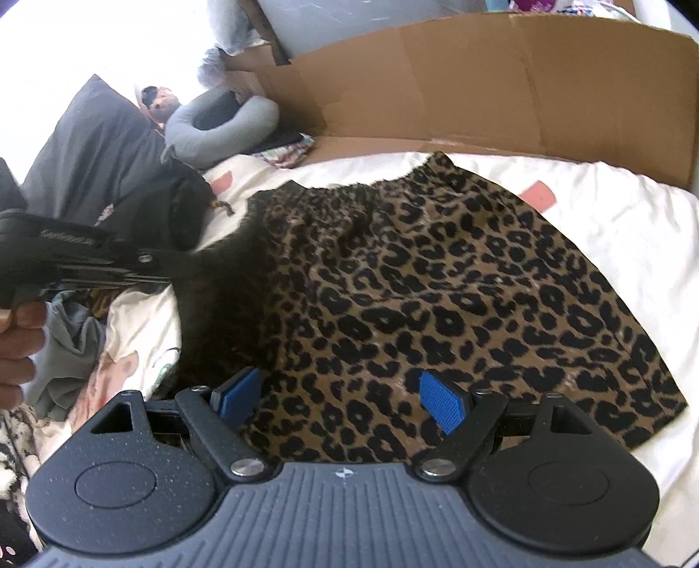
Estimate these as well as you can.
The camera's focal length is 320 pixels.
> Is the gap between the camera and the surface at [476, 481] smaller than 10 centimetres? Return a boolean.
True
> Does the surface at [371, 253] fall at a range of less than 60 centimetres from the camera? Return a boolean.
True
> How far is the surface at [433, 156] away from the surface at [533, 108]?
17.7 centimetres.
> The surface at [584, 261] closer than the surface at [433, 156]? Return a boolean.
True
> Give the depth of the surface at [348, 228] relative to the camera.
36.0 centimetres.
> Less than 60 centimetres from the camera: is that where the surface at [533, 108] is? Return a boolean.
True
